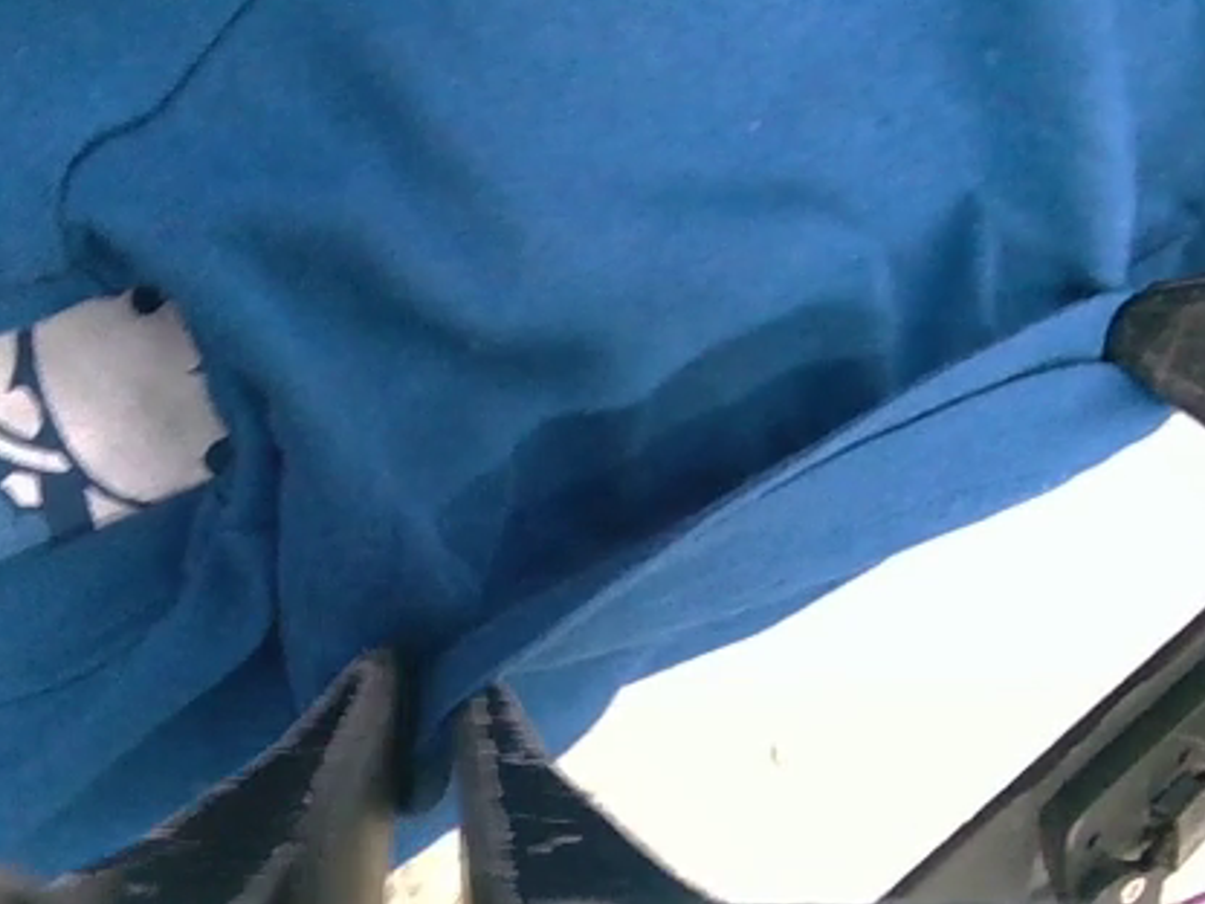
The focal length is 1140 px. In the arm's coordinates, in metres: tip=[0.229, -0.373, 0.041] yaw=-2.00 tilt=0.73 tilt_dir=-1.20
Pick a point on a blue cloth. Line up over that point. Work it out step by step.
Blue cloth: pixel (653, 233)
Where the gripper would land: (403, 668)
Error right in the picture ≈ 0.046 m
Error up in the picture ≈ 0.054 m
Picture right, in the arm's axes = (cos(yaw), sin(yaw)) = (cos(-2.00), sin(-2.00)) = (-0.416, -0.909)
Picture up, in the arm's axes = (-sin(yaw), cos(yaw)) = (0.909, -0.416)
Move = error right × picture right + error up × picture up = 0.046 × (-0.416, -0.909) + 0.054 × (0.909, -0.416) = (0.030, -0.064) m
New position = tip + move = (0.229, -0.373) + (0.030, -0.064) = (0.259, -0.437) m
Distance to move = √(0.030² + (-0.064)²) = 0.071 m
Already lined up (within 0.02 m)? 0.071 ≥ 0.02, so no
